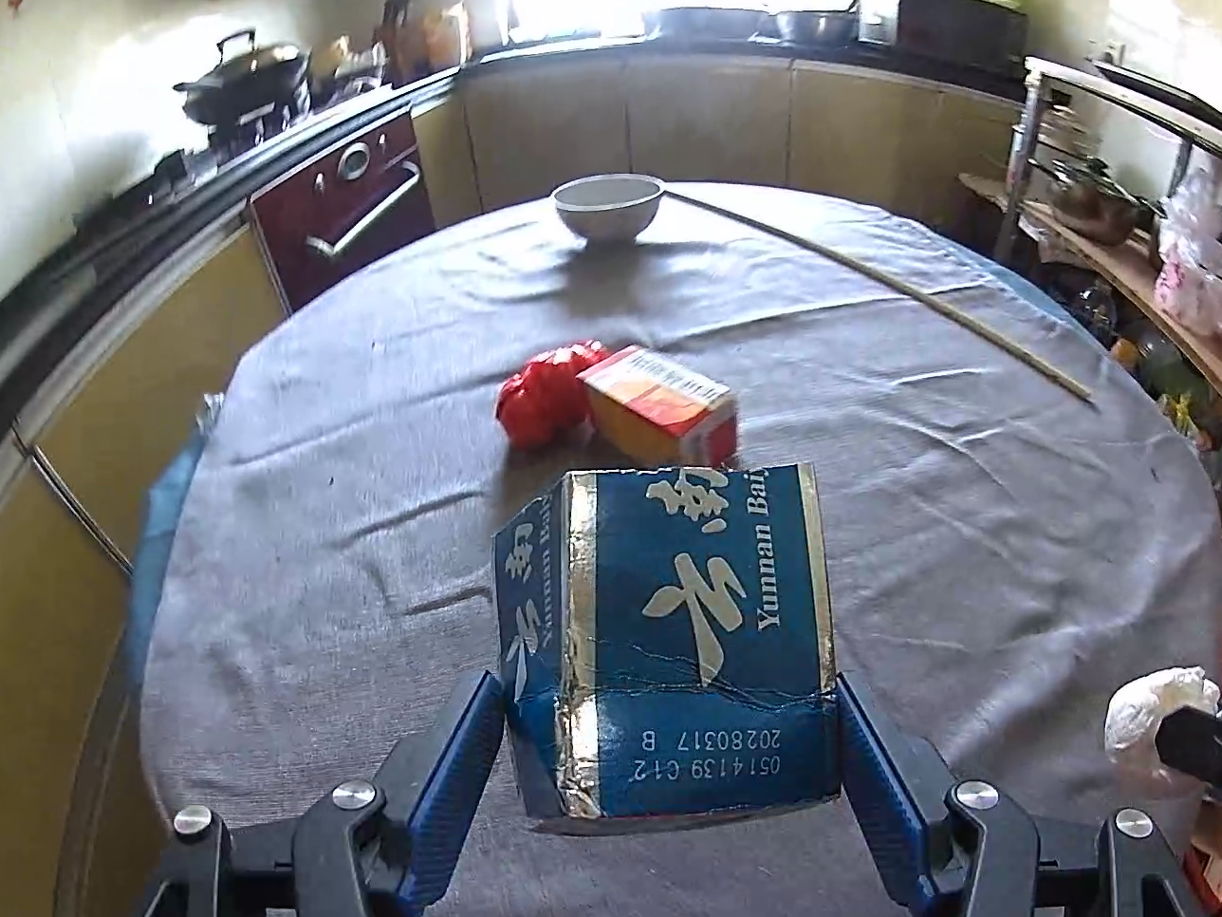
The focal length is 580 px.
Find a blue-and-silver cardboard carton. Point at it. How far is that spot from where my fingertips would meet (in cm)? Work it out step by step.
Where the fingertips would meet: at (657, 682), depth ≈ 13.1 cm
Blue-and-silver cardboard carton: at (661, 608), depth ≈ 10.3 cm
Forward = object depth - fingertip depth = 10.3 - 13.1 = -2.8 cm
Right of the fingertips ≈ 0.1 cm
Down from the fingertips ≈ -2.1 cm
Total distance = √(forward² + right² + down²) = √((-2.8)² + 0.1² + (-2.1)²) = 3.5 cm
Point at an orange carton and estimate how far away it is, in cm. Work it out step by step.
Pixel: (661, 410)
Edges: (581, 374), (734, 450)
Size in the image = √((734 - 581)² + (450 - 374)²) = 171 px
Actual size ≈ 9.8 cm
Depth = focal length · actual size / size in the image = 580 · 9.8 / 171 = 33.2 cm
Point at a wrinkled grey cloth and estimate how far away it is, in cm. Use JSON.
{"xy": [1026, 552], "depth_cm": 29.2}
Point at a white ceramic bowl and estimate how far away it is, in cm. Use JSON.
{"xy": [593, 217], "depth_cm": 50.6}
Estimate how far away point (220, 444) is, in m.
0.379
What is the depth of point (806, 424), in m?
0.363
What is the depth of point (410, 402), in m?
0.398
